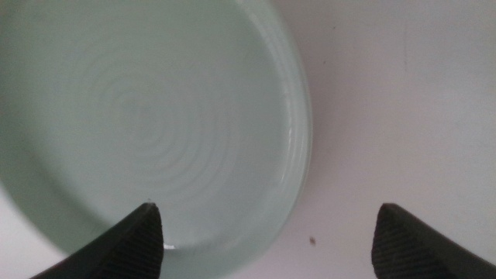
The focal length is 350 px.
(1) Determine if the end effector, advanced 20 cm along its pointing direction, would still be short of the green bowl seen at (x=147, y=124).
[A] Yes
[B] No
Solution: [B]
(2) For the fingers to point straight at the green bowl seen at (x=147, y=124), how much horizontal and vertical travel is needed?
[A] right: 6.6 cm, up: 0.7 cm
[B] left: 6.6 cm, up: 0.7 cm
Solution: [B]
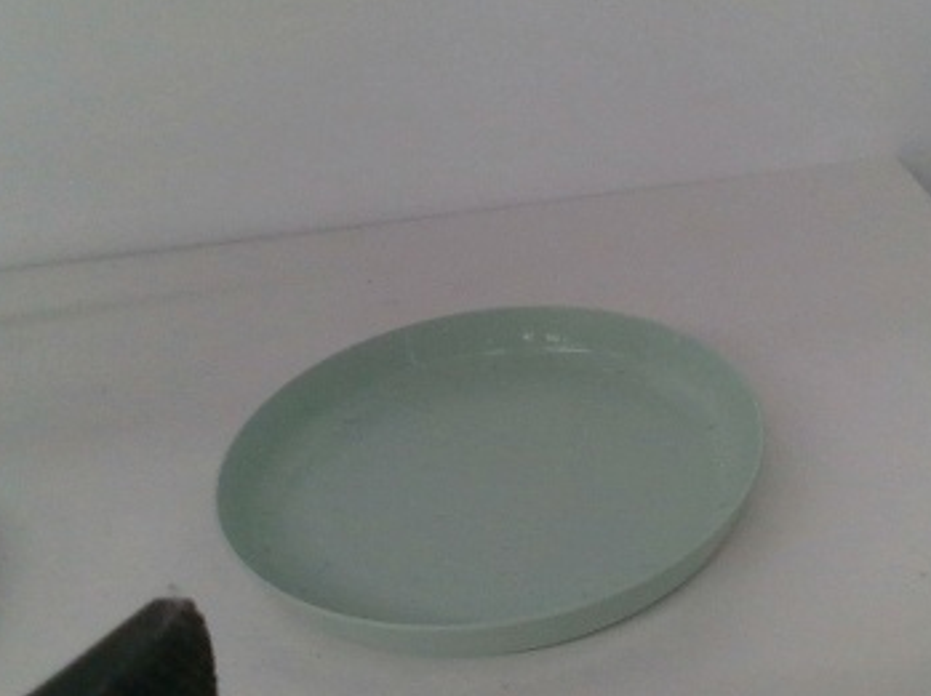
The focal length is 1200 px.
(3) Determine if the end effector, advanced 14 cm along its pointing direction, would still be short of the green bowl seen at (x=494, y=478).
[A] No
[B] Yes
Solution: [B]
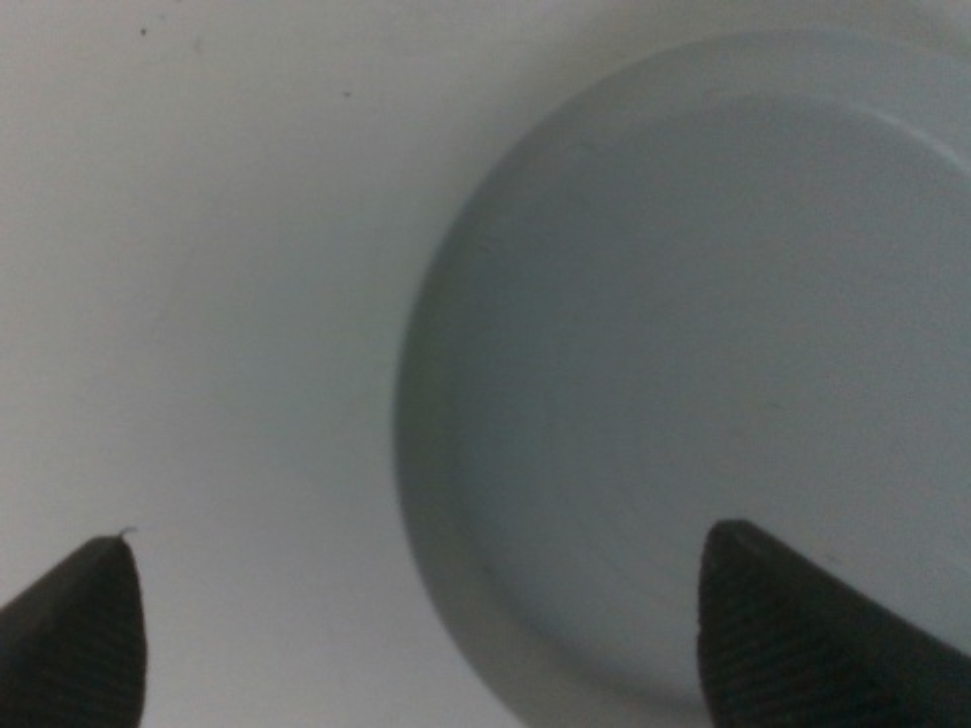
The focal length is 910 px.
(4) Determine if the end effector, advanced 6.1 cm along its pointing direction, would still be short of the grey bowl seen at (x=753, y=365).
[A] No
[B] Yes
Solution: [B]
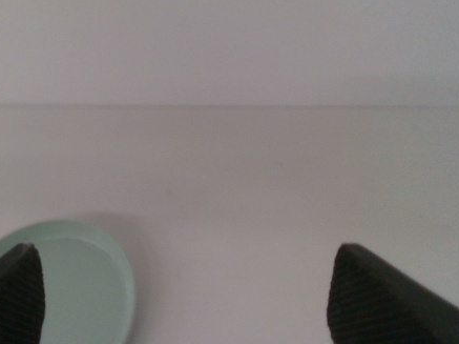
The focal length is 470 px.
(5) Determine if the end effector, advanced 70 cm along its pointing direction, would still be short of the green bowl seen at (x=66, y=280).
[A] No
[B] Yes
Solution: [A]
